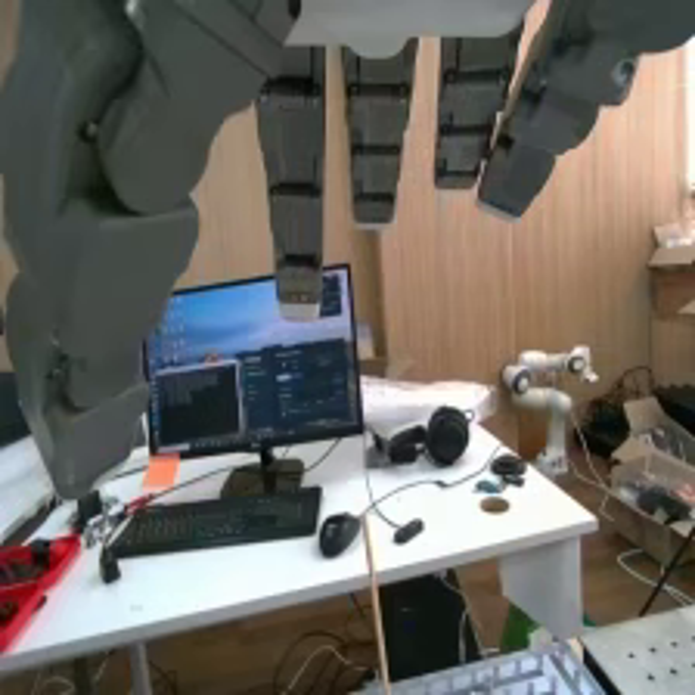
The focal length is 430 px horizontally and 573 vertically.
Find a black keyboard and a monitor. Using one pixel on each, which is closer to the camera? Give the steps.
Black keyboard: at (286, 516), depth ≈ 90.6 cm
Monitor: at (224, 373), depth ≈ 107.5 cm
Depths: 90.6 < 107.5
Answer: black keyboard
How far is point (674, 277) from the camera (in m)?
2.807
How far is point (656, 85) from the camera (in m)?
2.828
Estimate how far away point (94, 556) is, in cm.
88.7
